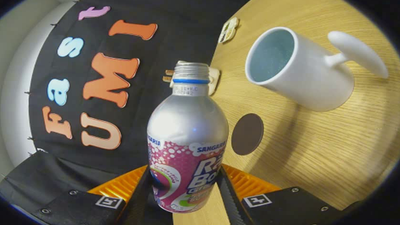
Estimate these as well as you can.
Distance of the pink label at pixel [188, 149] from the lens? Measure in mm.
98 mm
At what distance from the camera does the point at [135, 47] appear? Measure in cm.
74.9 cm
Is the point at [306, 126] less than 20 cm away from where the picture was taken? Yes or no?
yes
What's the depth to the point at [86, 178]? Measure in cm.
85.8 cm
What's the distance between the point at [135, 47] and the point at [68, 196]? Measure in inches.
34.7 in
